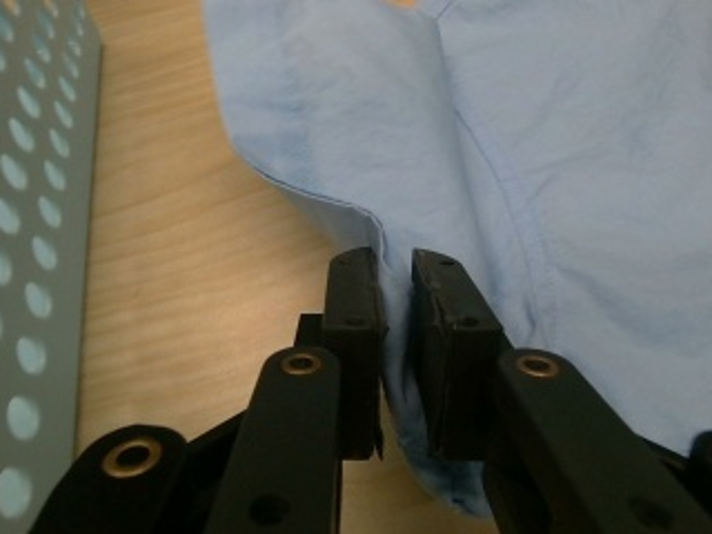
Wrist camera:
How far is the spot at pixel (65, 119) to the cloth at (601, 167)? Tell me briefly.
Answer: Close to 16.8 cm.
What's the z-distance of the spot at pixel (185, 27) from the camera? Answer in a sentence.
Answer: It's roughly 22.4 cm from the lens.
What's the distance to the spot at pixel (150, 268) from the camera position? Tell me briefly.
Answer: Around 14.8 cm.
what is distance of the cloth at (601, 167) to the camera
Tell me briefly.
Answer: 12.5 cm.
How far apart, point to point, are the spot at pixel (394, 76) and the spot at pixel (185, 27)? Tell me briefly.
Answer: Looks like 13.9 cm.
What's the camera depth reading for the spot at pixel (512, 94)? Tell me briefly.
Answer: 15.2 cm from the camera.
